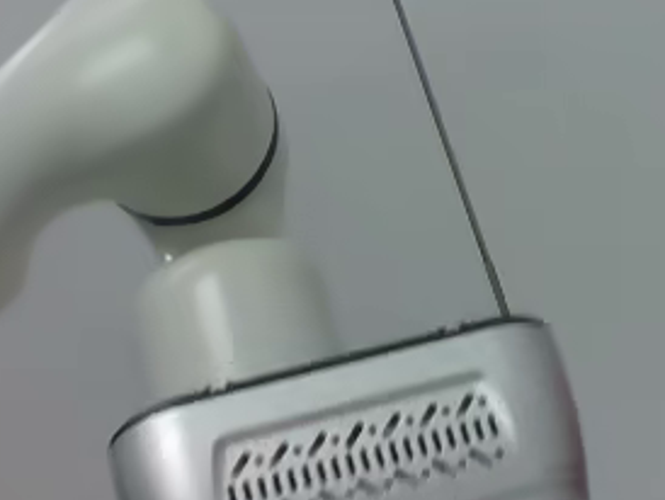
**Estimate, in the real 3D scene, the distance from point (x=10, y=418) to point (x=394, y=61).**
11 in

**Say the depth of point (x=171, y=98).**
17 in

**Give me the range from the camera to point (x=394, y=61).**
32 in

